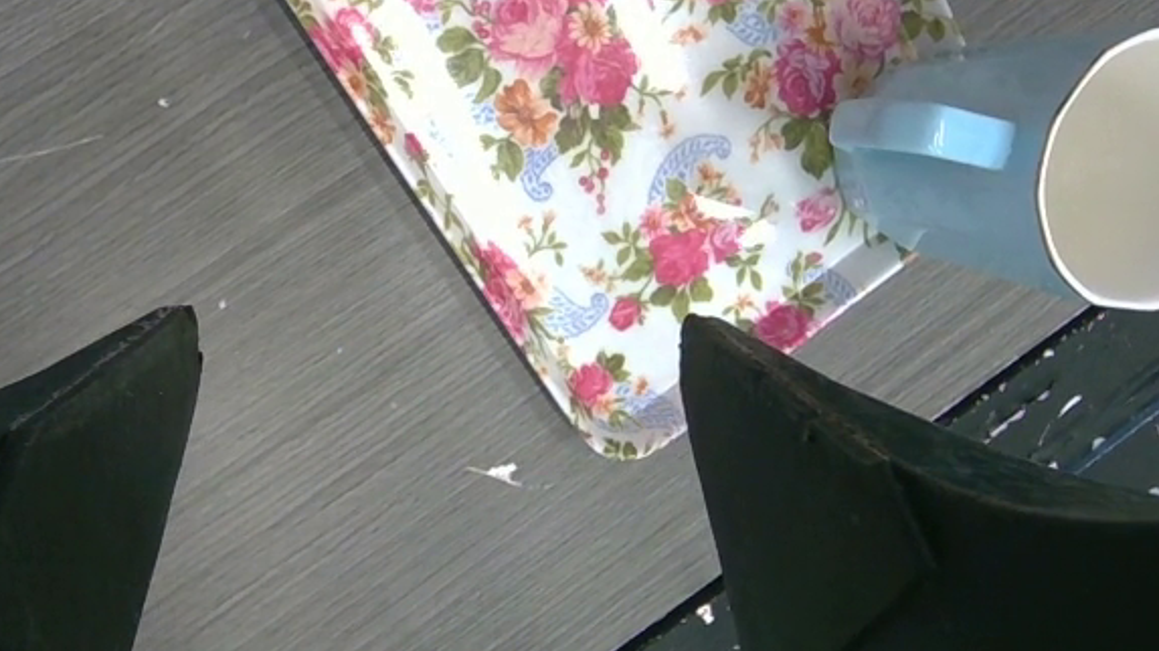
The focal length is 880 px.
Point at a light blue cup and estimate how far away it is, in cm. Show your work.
Location: (1109, 130)
Edges: (1041, 42), (1065, 293)
Apparent size = √((1065 - 1041)² + (293 - 42)²) = 252 px
True size ≈ 7.6 cm
Depth = focal length · true size / apparent size = 880 · 7.6 / 252 = 26.5 cm
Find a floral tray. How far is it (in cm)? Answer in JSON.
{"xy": [597, 73], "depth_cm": 32.4}
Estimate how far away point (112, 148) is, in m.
0.296
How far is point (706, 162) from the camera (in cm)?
33.9
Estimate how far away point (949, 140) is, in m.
0.245
